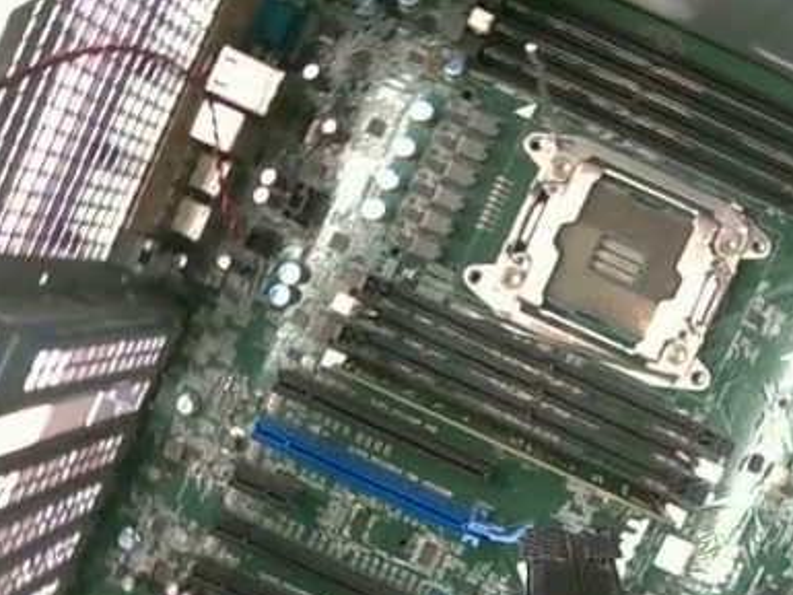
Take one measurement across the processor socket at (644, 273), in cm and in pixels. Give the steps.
Physical size ~ 8.4 cm
Edges: (518, 216), (718, 307)
Apparent size = sqrt((718 - 518)**2 + (307 - 216)**2) = 220 px
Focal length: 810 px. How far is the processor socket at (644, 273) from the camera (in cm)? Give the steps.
Distance from the camera = focal length * physical size / apparent size = 810 * 8.4 / 220 = 30.9 cm
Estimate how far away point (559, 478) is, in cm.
31.7
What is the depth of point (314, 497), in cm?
31.8
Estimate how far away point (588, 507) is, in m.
0.317
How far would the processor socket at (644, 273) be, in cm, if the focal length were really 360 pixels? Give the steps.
Distance from the camera = focal length * physical size / apparent size = 360 * 8.4 / 220 = 13.7 cm
